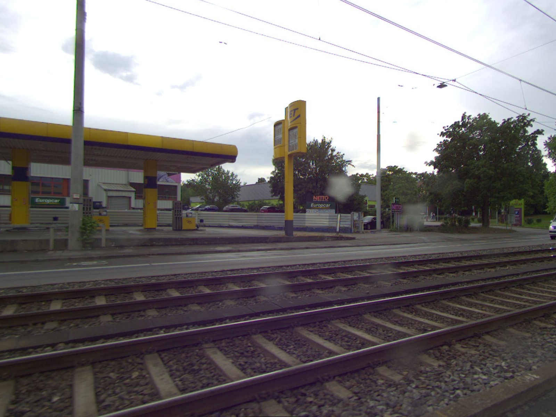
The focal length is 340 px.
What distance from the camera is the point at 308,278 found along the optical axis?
8.78 m

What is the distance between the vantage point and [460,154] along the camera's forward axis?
131ft

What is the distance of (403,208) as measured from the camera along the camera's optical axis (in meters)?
40.9

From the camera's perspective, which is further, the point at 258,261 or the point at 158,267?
the point at 258,261

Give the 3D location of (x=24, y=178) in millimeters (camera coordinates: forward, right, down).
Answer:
(19224, -14244, -1602)

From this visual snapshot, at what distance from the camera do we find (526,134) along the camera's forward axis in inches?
1352

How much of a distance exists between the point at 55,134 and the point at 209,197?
184ft

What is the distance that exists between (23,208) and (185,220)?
9.18 meters

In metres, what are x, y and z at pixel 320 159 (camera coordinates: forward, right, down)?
(50.07, 6.25, -6.85)

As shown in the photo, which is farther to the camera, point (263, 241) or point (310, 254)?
point (263, 241)

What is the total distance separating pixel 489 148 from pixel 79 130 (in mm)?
34000

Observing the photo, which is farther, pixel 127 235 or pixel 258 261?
pixel 127 235

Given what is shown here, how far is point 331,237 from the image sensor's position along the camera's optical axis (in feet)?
75.3

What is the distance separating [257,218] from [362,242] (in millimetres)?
11593

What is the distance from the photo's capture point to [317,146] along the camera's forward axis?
2021 inches

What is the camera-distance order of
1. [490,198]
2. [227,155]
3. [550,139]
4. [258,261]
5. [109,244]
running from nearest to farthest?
[258,261] → [109,244] → [227,155] → [490,198] → [550,139]

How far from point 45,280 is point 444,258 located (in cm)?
1229

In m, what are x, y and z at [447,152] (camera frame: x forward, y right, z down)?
(37.56, 18.54, -5.95)

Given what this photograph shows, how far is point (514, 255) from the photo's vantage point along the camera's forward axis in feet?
46.1

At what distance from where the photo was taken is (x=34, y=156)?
73.1ft

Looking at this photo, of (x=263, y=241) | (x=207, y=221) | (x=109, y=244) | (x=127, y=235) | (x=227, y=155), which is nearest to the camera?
(x=109, y=244)

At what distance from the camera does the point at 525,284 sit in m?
8.15

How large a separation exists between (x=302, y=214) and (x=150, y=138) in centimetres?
1490
